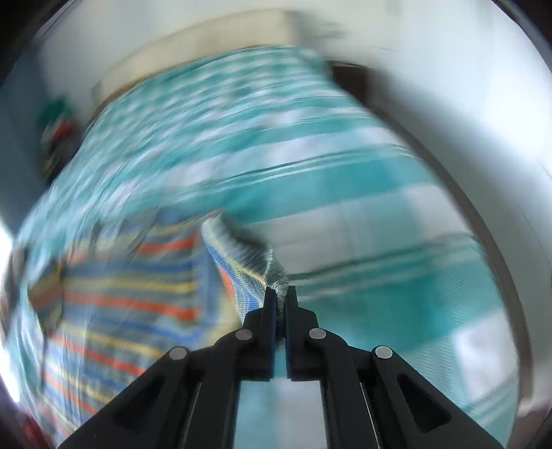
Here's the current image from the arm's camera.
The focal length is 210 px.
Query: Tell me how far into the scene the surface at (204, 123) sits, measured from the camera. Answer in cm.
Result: I'd say 51.3 cm.
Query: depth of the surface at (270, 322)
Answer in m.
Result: Depth: 0.089 m.
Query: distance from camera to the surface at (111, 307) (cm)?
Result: Estimated at 19.4 cm.
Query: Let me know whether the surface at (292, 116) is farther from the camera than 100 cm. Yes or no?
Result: No.
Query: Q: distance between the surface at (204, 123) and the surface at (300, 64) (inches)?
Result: I'd say 31.7 in.
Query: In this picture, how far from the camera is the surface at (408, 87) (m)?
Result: The depth is 0.911 m.
